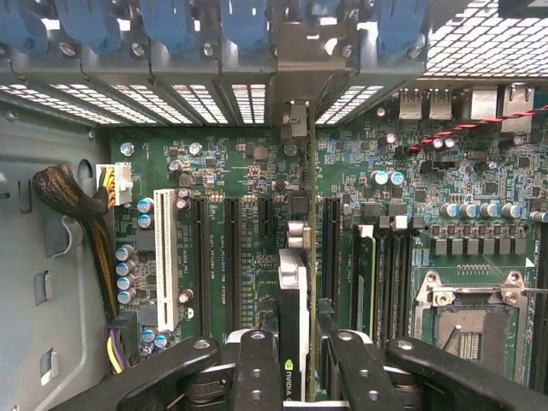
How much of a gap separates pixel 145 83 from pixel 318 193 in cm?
12.8

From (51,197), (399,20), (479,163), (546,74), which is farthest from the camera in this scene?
(479,163)

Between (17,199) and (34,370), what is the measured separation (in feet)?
0.253

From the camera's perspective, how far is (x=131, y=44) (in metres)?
0.096

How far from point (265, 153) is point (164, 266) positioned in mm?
92

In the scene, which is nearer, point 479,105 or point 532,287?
point 479,105

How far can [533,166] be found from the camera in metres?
0.215

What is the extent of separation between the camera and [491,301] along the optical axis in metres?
0.220

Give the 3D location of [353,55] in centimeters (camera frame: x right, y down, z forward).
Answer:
(2.4, -4.6, 10.0)

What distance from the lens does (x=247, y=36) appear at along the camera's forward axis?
3.54 inches

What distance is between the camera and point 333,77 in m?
0.106

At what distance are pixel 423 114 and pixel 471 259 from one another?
0.329ft

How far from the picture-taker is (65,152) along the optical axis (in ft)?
0.563

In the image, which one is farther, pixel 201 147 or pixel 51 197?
pixel 201 147

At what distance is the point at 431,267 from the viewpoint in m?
0.218

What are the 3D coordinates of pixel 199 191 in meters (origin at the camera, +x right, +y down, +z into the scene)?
(-0.046, -0.011, 0.210)

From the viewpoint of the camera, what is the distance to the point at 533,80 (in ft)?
0.578
